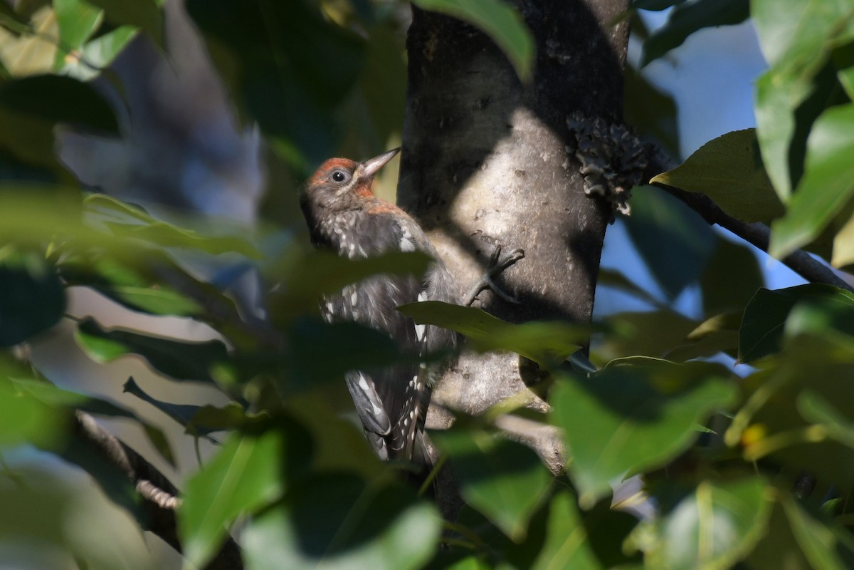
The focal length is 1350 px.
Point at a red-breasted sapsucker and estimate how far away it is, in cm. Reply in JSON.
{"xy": [379, 297], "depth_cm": 76.8}
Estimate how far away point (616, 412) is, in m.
0.35
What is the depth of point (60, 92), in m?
0.39
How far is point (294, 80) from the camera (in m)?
0.40
